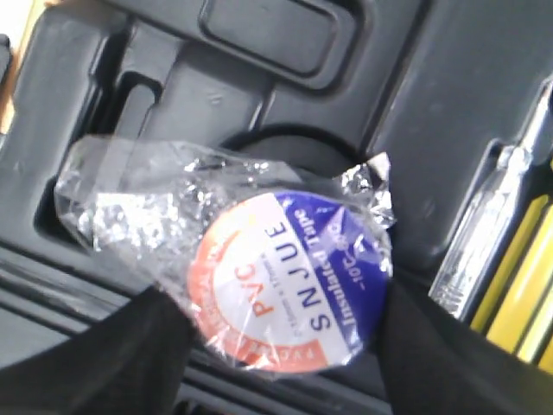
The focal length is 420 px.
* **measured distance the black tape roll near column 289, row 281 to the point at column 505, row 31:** 95 millimetres.
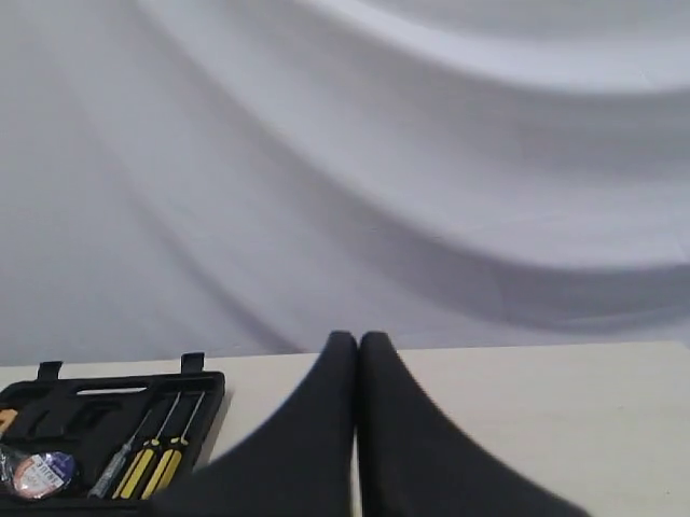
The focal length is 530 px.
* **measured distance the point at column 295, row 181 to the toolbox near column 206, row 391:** 336 millimetres.
